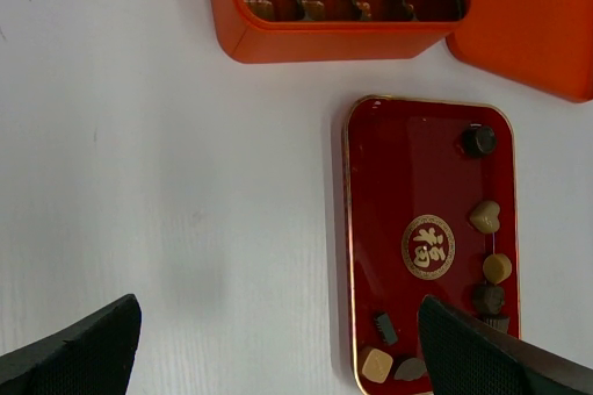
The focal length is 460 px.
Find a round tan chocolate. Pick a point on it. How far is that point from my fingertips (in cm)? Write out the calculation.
Where the fingertips would meet: pixel (278, 309), depth ≈ 14.9 cm
Round tan chocolate: pixel (498, 265), depth ≈ 39.5 cm
Forward = object depth - fingertip depth = 39.5 - 14.9 = 24.6 cm
Right of the fingertips ≈ 18.6 cm
Down from the fingertips ≈ -0.8 cm
Straight-line distance = sqrt(forward^2 + right^2 + down^2) = sqrt(24.6^2 + 18.6^2 + (-0.8)^2) = 30.9 cm
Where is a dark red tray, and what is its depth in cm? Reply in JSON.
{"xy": [412, 180], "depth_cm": 38.3}
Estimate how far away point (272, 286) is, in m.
0.342
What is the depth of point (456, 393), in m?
0.119
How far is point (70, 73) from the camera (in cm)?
29.4
